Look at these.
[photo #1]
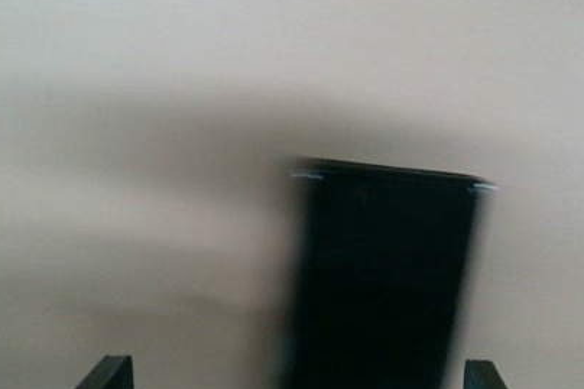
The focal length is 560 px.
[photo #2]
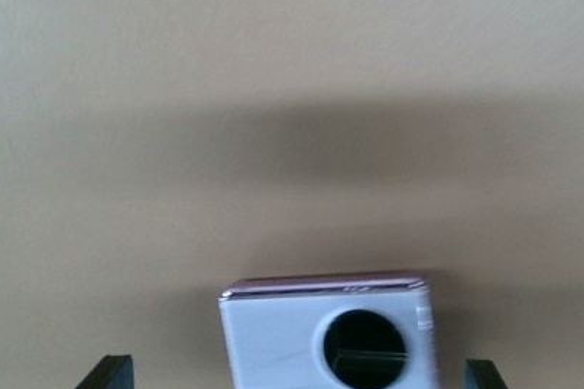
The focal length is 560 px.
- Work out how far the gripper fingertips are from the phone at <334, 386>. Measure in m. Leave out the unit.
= 0.039
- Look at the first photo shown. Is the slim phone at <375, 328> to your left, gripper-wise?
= no
